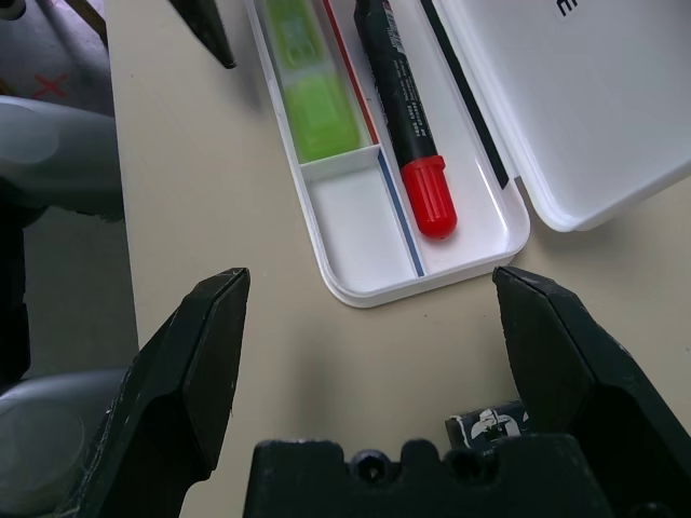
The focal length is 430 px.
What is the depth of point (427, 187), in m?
0.176
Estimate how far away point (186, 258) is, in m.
0.184
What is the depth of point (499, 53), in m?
0.181
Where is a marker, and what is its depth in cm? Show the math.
Position in the image: (421, 164)
Opposite edges: (386, 123), (423, 112)
Apparent span = sqrt((423 - 386)**2 + (123 - 112)**2) = 39 px
Physical span ~ 1.7 cm
Depth = focal length * physical span / apparent span = 430 * 1.7 / 39 = 18.7 cm
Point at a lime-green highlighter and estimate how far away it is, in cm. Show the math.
Position in the image: (322, 121)
Opposite edges: (281, 83), (335, 68)
Apparent span = sqrt((335 - 281)**2 + (83 - 68)**2) = 56 px
Physical span ~ 2.6 cm
Depth = focal length * physical span / apparent span = 430 * 2.6 / 56 = 20.0 cm
